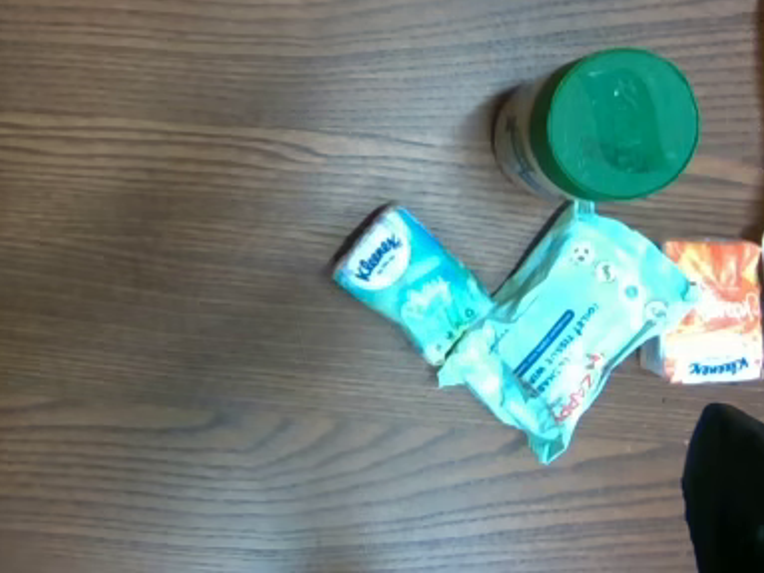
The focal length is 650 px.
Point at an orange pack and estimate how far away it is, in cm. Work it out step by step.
Position in the image: (709, 352)
Edges: (703, 242), (703, 382)
Apparent span = 382 − 242 = 140 px
Physical span ≈ 7.2 cm
Depth = focal length × physical span ÷ apparent span = 650 × 7.2 ÷ 140 = 33.4 cm
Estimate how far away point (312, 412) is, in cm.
36.9
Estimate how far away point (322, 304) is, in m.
0.37
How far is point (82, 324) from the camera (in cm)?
37.1
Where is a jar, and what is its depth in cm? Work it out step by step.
Position in the image: (595, 140)
Edges: (590, 55), (601, 200)
Apparent span = √((601 − 590)² + (200 − 55)²) = 145 px
Physical span ≈ 6.1 cm
Depth = focal length × physical span ÷ apparent span = 650 × 6.1 ÷ 145 = 27.3 cm
